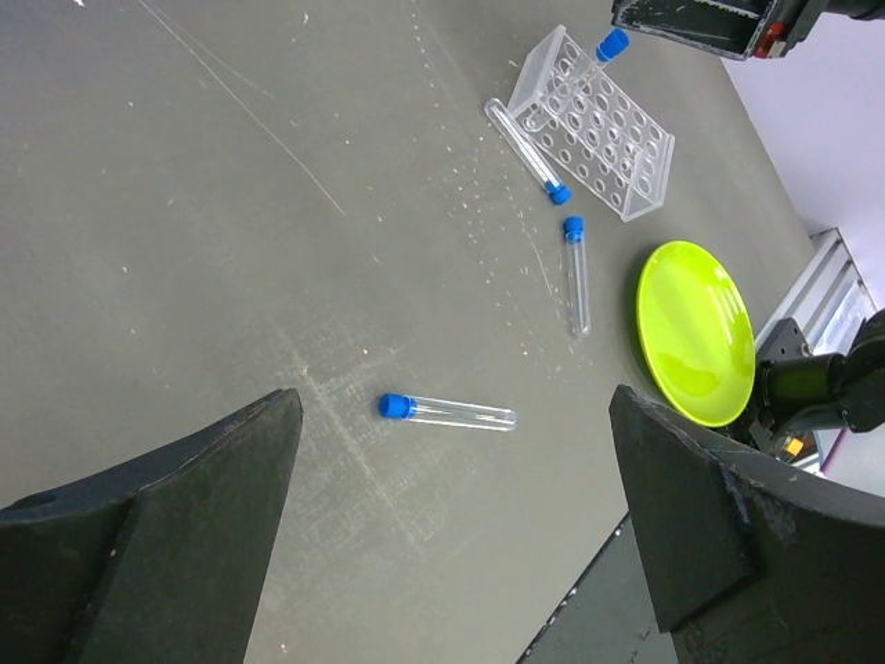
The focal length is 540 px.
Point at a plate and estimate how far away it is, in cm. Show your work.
Pixel: (696, 328)
Endpoints: (666, 244), (725, 423)
Apparent size = sqrt((725 - 666)**2 + (423 - 244)**2) = 188 px
True size ~ 15.1 cm
Distance = focal length * true size / apparent size = 540 * 15.1 / 188 = 43.4 cm
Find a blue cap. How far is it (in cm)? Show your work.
Pixel: (616, 42)
Endpoints: (599, 59), (625, 33)
Apparent size = sqrt((625 - 599)**2 + (59 - 33)**2) = 37 px
True size ~ 2.1 cm
Distance = focal length * true size / apparent size = 540 * 2.1 / 37 = 30.6 cm
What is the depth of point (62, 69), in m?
0.24
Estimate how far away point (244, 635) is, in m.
0.11
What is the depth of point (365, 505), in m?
0.27
